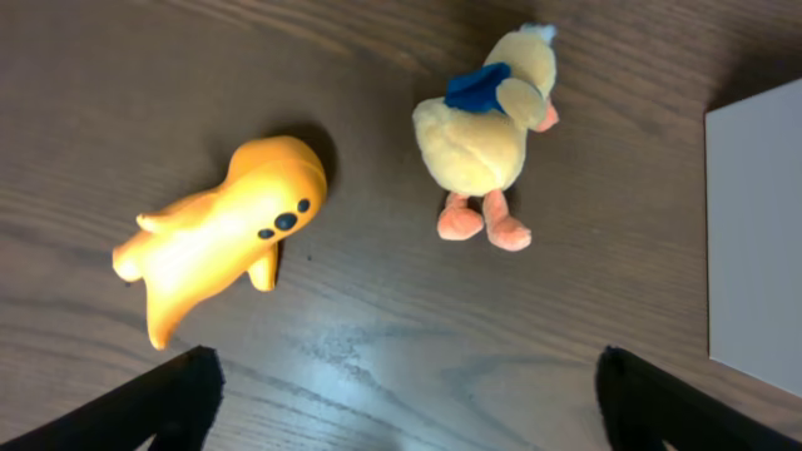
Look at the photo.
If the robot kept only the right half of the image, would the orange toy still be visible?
no
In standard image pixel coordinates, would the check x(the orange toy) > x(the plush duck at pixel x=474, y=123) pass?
no
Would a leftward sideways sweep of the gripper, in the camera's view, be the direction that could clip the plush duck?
no
